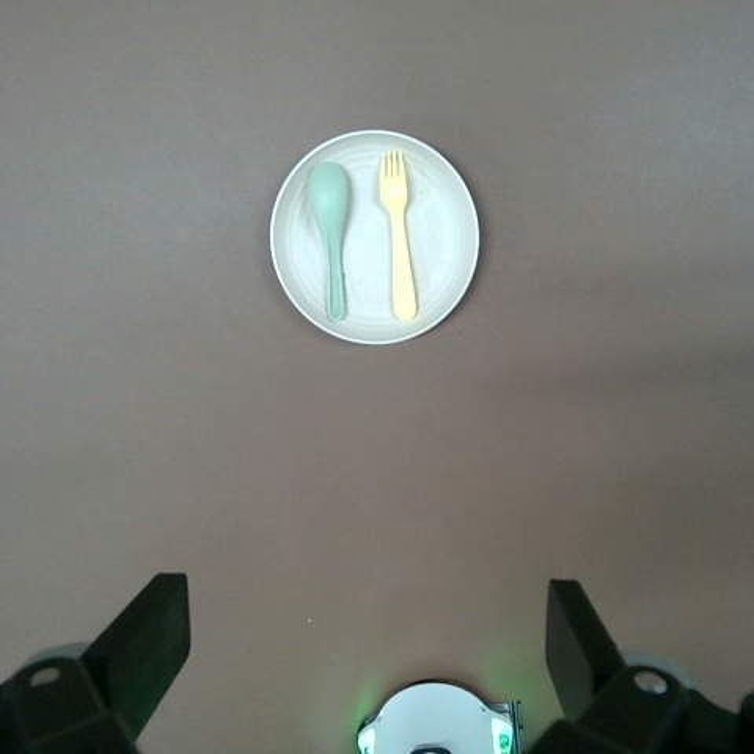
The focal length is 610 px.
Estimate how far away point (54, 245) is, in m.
0.61
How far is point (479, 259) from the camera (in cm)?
60.4
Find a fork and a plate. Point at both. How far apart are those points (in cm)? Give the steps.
Fork: at (393, 165), depth ≈ 57.5 cm
Plate: at (442, 220), depth ≈ 59.2 cm
Difference across the image ≈ 6.7 cm
Depth difference = 59.2 - 57.5 = 1.7 cm
Straight-line distance = √(difference across the image² + depth difference²) = √(6.7² + 1.7²) = 6.9 cm
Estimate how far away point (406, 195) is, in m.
0.58
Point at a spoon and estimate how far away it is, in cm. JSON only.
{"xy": [327, 184], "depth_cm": 57.1}
